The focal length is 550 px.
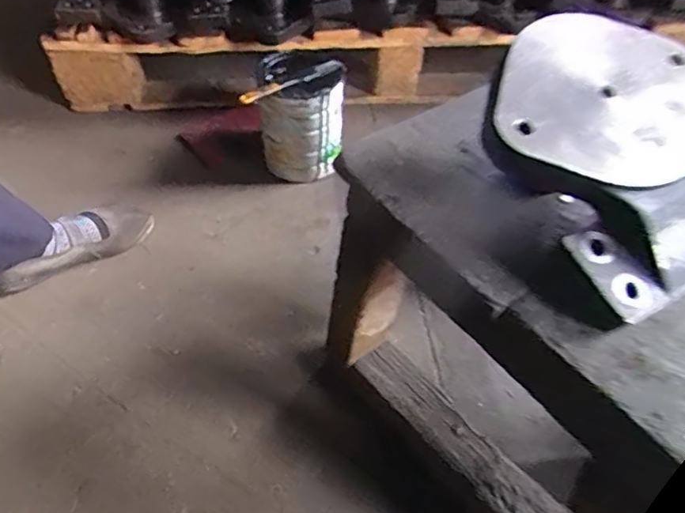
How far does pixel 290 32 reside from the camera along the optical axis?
2.974ft

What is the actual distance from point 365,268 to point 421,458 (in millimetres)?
256

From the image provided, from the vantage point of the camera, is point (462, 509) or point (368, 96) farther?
point (368, 96)

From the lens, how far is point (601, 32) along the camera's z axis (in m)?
0.39

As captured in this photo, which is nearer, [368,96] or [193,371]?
[193,371]

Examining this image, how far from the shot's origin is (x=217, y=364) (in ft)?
2.21

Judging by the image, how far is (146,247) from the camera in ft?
2.63

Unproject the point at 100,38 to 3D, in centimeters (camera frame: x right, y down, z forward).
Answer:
(-39.2, -35.0, 89.4)

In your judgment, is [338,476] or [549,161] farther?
[338,476]

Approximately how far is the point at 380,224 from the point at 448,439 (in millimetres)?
258

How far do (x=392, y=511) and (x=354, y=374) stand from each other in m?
0.16

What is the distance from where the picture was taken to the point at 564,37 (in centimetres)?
38.0

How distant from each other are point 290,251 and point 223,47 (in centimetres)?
37.1

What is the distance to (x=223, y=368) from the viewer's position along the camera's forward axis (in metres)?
0.67

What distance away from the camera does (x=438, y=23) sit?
944mm

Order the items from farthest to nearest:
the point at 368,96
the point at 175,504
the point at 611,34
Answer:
the point at 368,96, the point at 175,504, the point at 611,34

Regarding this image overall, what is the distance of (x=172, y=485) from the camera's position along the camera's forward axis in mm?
578

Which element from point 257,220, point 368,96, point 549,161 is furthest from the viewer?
point 368,96

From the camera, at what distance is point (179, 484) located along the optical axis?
1.899ft

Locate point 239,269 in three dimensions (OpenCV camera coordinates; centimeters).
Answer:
(-15.2, 2.0, 79.9)

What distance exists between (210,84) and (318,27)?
0.23 meters

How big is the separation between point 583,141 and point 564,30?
0.08 meters

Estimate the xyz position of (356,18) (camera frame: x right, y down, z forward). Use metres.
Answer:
(0.020, -0.387, 0.938)
